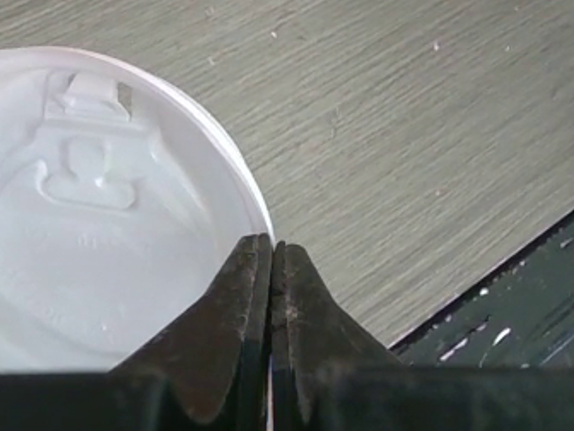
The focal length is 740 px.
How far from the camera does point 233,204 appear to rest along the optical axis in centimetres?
15.4

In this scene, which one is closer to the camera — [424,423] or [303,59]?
[424,423]

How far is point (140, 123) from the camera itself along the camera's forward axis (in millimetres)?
151

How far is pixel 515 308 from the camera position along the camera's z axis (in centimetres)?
43.1

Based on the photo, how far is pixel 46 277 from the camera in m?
0.166

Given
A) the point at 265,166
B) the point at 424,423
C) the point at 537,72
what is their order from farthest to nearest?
the point at 537,72, the point at 265,166, the point at 424,423

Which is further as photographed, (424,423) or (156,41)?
(156,41)

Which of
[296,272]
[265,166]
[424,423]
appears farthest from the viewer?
[265,166]

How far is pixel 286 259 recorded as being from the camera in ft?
0.417

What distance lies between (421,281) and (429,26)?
13.6 centimetres

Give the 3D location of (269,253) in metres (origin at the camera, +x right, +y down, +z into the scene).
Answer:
(-0.003, 0.007, 0.130)

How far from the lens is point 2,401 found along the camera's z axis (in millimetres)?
34

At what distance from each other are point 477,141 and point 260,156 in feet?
0.432

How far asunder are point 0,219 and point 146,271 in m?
0.033

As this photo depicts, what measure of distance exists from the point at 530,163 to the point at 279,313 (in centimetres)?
35.8

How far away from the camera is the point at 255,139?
0.350m

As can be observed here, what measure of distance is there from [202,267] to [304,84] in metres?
0.213

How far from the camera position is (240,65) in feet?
1.123

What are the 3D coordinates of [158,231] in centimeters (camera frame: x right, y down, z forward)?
(-2.8, 0.3, 16.0)

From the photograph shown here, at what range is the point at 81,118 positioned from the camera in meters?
0.150

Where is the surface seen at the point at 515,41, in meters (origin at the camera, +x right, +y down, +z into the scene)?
(0.129, -0.099, 0.414)

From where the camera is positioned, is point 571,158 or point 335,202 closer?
point 335,202
